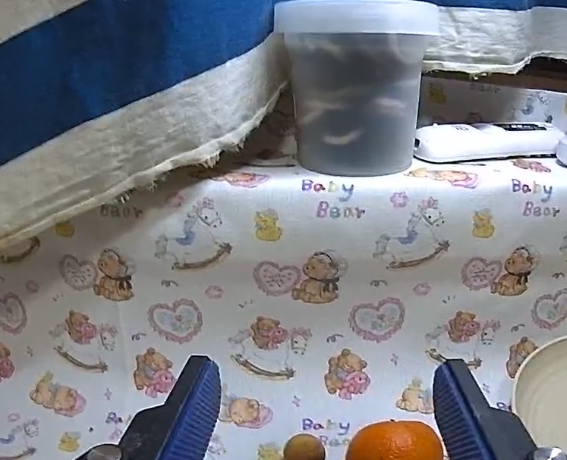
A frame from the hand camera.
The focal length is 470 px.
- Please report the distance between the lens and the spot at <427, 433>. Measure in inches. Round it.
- 8 inches
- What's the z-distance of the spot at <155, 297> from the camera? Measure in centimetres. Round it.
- 29 centimetres
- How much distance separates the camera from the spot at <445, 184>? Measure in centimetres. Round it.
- 27 centimetres
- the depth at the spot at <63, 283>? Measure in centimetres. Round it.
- 29 centimetres
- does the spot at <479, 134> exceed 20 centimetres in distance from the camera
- yes
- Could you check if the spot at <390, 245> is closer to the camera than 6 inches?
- no
